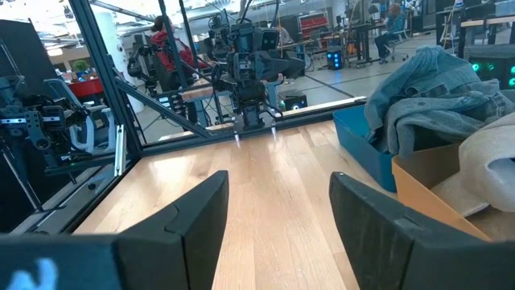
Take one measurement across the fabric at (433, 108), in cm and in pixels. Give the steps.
True size ~ 13.0 cm
Opposite edges: (407, 61), (452, 142)
Size in the image = sqrt((452 - 407)**2 + (142 - 61)**2) = 93 px
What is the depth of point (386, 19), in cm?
443.0
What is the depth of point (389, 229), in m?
0.069
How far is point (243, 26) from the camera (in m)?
0.615
